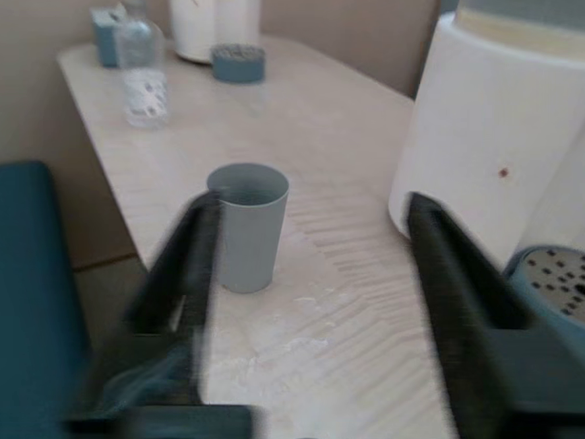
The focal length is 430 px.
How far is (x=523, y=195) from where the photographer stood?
15.94 inches

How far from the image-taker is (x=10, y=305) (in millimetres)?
707

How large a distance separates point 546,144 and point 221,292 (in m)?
0.32

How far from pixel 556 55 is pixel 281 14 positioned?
3.529 ft

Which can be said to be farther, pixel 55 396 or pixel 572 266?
pixel 55 396

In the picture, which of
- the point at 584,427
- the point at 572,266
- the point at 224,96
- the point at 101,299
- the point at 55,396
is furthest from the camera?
the point at 101,299

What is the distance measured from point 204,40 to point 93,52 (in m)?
0.28

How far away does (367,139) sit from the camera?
75.1 centimetres

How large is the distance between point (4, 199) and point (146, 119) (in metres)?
0.52

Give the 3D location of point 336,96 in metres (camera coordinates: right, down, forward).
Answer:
(0.092, -0.260, 0.912)

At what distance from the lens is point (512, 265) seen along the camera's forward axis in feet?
1.48

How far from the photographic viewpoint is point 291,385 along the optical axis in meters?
0.34

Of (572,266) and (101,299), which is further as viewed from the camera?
(101,299)

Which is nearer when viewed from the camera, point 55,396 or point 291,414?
point 291,414

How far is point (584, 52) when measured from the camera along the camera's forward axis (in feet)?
1.12

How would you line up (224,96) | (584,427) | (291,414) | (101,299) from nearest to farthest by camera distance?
1. (584,427)
2. (291,414)
3. (224,96)
4. (101,299)

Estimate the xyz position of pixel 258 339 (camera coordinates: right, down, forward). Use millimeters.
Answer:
(-31, 107, 378)

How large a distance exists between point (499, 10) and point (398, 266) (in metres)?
0.26

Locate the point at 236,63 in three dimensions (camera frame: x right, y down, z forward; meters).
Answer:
(-0.118, -0.324, 0.880)

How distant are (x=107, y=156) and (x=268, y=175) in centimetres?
33.0

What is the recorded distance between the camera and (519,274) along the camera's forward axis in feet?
1.39

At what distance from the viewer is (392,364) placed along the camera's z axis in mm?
375

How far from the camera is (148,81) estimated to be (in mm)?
653
